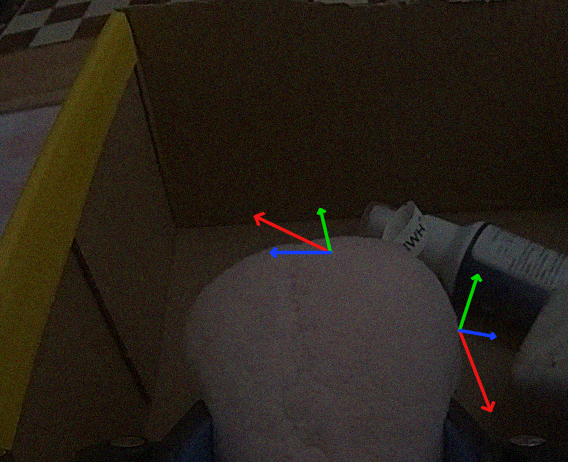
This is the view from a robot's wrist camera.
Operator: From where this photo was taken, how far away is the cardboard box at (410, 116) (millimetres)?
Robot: 251
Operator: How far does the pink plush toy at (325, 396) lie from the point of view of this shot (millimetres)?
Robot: 121
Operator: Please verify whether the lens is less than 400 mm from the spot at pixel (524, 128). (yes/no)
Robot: Yes
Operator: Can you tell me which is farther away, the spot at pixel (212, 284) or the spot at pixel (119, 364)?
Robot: spot at pixel (119, 364)
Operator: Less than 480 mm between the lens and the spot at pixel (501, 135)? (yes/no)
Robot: Yes
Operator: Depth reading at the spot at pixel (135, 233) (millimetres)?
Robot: 232
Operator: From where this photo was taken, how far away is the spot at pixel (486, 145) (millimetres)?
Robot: 258
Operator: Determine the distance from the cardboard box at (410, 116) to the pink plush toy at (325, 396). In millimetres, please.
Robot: 158
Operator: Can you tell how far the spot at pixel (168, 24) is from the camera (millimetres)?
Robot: 227
